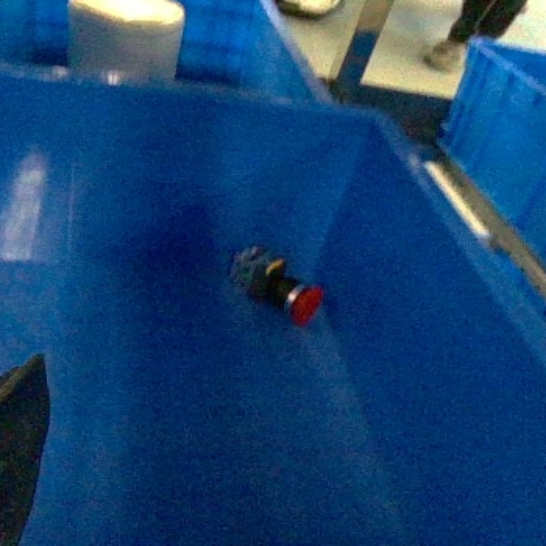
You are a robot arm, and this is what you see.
**Question:** how far is the red button away from the gripper tips
Answer in inches. Digits only.
**Answer:** 17.4

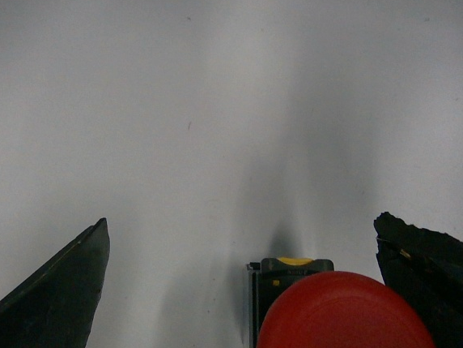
**Question:** how far is the red button at (346, 315) away from the gripper tips
Answer in inches. Digits only.
**Answer:** 1.6

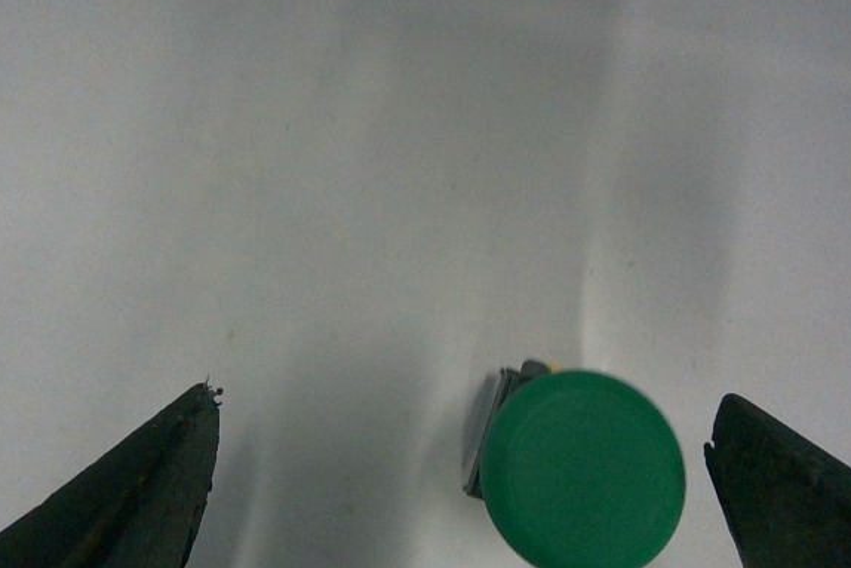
**Question:** how far is the green button away from the gripper tips
Answer in inches. Digits only.
**Answer:** 1.1

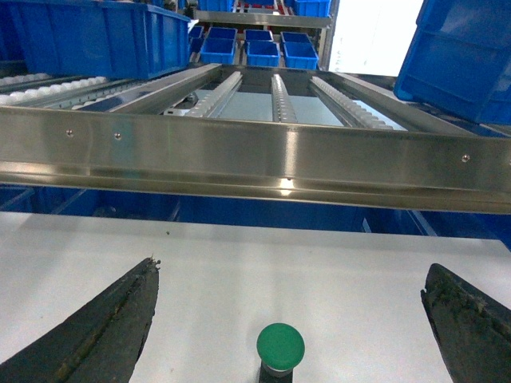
**Question:** how far is the green button away from the gripper tips
Answer in inches. Digits only.
**Answer:** 6.9

